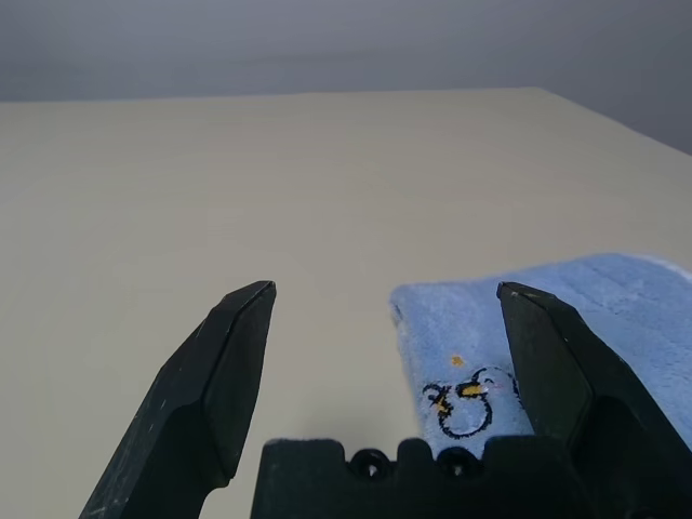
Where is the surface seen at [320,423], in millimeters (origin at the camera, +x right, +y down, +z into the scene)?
(-8, 71, 184)

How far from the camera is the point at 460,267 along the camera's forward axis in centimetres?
29.3

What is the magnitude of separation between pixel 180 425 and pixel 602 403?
0.08 meters

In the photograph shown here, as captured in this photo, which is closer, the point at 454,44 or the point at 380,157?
the point at 380,157

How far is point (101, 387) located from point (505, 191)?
35.8cm

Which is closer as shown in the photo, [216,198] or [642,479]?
[642,479]

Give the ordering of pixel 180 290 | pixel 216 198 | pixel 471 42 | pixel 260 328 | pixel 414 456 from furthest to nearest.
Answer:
pixel 471 42, pixel 216 198, pixel 180 290, pixel 260 328, pixel 414 456

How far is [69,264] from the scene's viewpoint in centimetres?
30.5

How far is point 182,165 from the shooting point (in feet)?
1.58

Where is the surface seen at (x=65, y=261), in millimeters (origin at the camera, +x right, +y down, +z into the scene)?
(-201, 1, 310)

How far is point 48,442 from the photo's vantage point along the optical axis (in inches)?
6.96

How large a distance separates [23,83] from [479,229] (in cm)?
79.6

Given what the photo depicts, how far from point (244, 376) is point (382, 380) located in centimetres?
11.8

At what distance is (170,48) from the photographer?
2.270ft

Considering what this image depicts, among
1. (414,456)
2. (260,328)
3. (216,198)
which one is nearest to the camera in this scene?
(414,456)

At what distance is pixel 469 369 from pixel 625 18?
80.2 centimetres

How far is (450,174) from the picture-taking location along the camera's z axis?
443mm

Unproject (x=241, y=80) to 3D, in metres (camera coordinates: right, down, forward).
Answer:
(-0.167, -0.305, 0.720)

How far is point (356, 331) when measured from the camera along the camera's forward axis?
0.778 feet

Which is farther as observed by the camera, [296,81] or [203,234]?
[296,81]

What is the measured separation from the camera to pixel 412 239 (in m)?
0.33

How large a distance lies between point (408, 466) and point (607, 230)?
1.121 ft

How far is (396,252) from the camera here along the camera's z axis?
313mm
